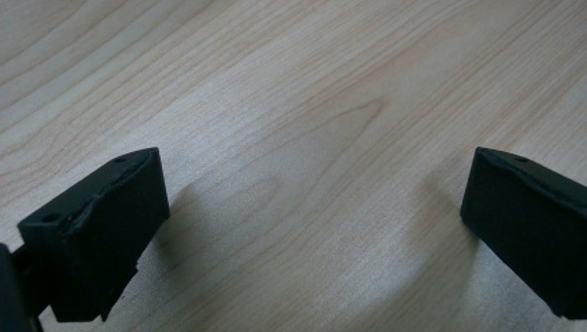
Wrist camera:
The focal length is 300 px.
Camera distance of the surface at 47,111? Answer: 4.3 inches.
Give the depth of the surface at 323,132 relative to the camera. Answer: Roughly 4.2 inches.
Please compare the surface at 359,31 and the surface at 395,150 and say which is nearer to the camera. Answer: That's the surface at 395,150.
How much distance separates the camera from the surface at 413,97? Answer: The surface at 413,97 sits about 4.4 inches away.
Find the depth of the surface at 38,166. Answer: That's 4.0 inches.
